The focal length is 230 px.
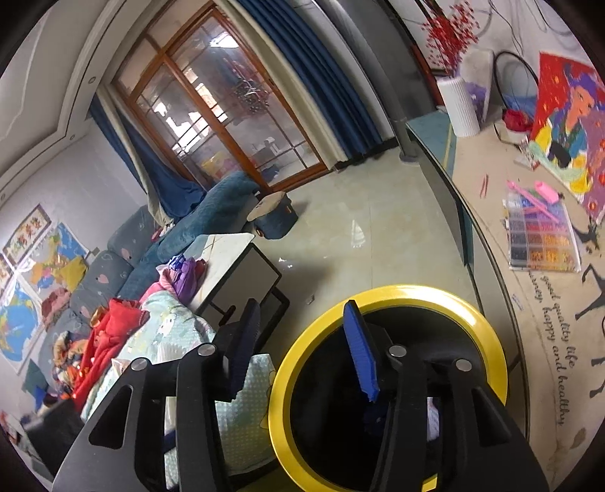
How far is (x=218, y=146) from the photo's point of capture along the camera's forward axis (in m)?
2.337

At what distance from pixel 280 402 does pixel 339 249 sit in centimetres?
105.1

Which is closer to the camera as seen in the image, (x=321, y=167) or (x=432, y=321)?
(x=432, y=321)

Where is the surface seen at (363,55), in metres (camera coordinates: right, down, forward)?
(0.389, -1.213, 1.043)

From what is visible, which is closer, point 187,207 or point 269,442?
point 269,442

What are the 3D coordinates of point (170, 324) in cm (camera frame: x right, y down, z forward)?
(-29.0, 16.9, 43.7)

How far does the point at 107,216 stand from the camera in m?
2.468

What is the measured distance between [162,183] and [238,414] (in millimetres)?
2800

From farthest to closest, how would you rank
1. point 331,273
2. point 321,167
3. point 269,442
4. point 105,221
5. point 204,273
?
point 105,221, point 321,167, point 331,273, point 204,273, point 269,442

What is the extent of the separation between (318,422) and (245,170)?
2.518 m

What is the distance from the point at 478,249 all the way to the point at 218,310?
87.8 centimetres

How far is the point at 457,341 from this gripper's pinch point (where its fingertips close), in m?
0.216

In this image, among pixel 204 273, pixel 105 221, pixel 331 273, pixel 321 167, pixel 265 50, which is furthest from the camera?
pixel 105 221

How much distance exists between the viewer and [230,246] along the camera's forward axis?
97.6 cm

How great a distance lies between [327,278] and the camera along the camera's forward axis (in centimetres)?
114.9

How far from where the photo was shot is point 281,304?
1126mm

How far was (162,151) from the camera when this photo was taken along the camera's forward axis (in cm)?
234.2

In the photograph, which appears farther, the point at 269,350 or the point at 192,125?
the point at 192,125

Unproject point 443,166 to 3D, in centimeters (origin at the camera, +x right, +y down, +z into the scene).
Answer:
(38.7, -22.2, 51.6)

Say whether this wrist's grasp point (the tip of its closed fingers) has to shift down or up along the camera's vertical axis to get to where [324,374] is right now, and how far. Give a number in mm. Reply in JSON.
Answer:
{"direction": "down", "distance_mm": 145}

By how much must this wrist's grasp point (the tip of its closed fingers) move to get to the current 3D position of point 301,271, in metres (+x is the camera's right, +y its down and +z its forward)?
(0.002, 0.095, 1.169)

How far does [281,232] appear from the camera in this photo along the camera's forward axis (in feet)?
5.559

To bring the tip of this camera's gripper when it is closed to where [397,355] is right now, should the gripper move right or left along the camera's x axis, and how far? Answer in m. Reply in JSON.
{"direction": "right", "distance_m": 0.035}

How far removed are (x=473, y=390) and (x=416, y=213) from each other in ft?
3.951

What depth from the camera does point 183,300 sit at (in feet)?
2.565

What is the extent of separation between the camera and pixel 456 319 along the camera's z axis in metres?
0.206

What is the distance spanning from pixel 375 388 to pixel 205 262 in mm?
1034
